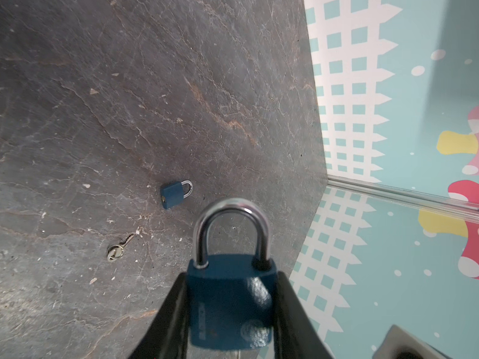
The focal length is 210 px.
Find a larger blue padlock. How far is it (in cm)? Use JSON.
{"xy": [231, 281], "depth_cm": 8.1}
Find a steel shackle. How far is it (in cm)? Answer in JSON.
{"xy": [239, 206], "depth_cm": 8.0}
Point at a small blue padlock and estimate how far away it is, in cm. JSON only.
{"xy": [172, 191], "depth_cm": 24.0}
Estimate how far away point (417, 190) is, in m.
0.64
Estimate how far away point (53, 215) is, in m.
0.17
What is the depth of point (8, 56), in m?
0.14
